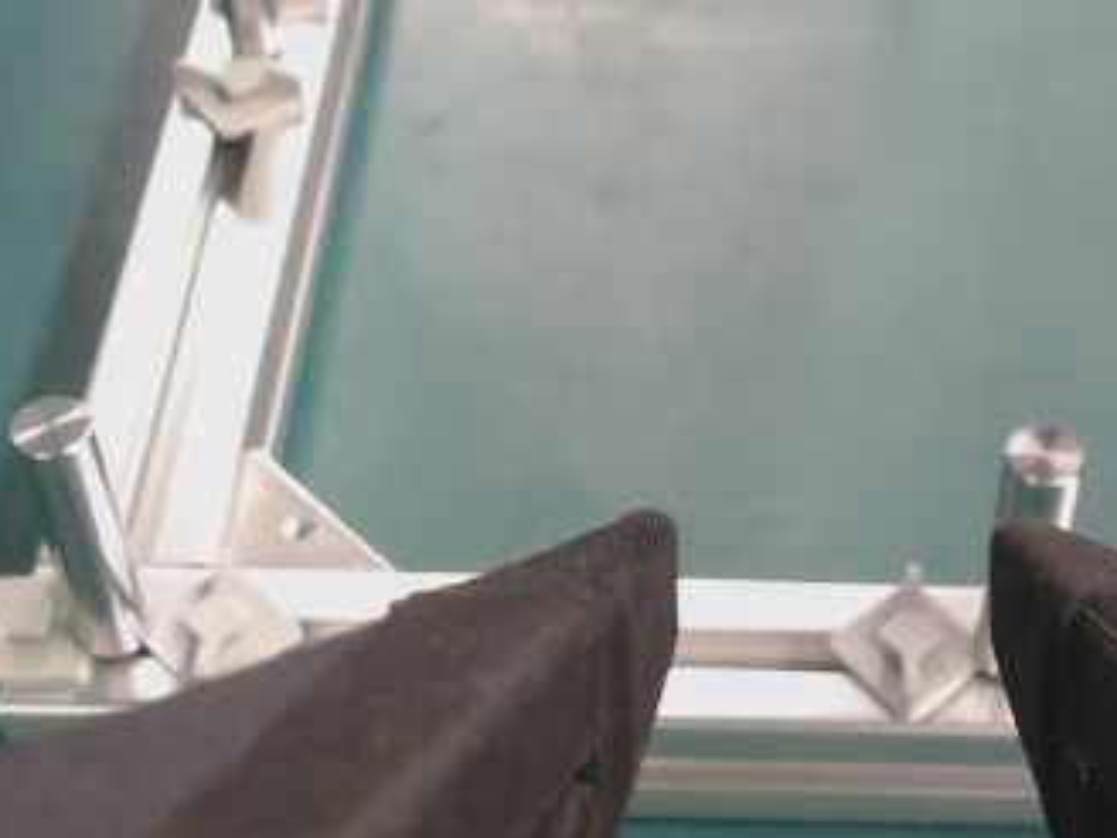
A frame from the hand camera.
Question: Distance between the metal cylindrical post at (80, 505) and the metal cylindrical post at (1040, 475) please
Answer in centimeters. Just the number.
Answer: 14.6

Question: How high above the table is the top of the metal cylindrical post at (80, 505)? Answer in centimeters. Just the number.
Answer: 8.0

